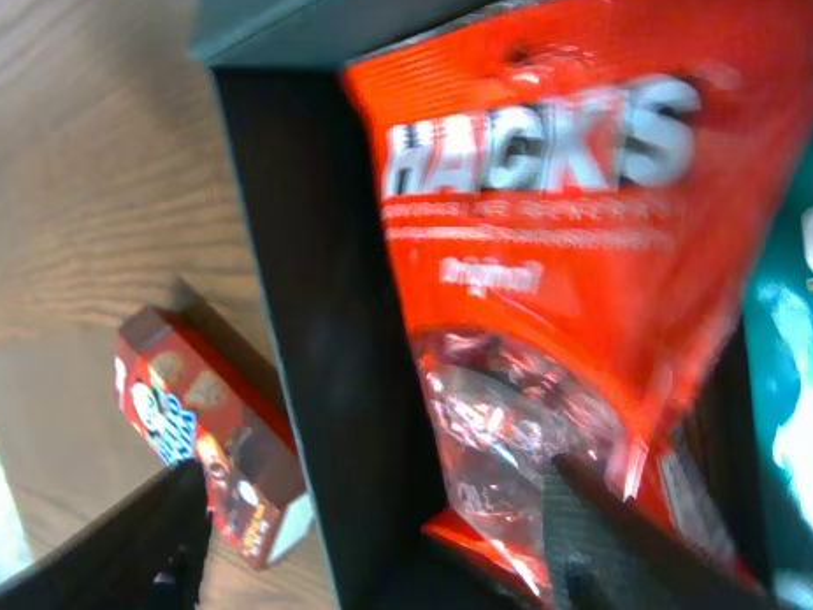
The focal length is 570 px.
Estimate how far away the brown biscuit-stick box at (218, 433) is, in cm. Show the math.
True size ≈ 15.3 cm
Edge pixels: (127, 320), (301, 536)
Size in the image = √((301 − 127)² + (536 − 320)²) = 277 px
Distance from the camera = focal length × true size / size in the image = 570 × 15.3 / 277 = 31.5 cm
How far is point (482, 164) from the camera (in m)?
0.141
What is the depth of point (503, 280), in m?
0.136
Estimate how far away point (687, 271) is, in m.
0.115
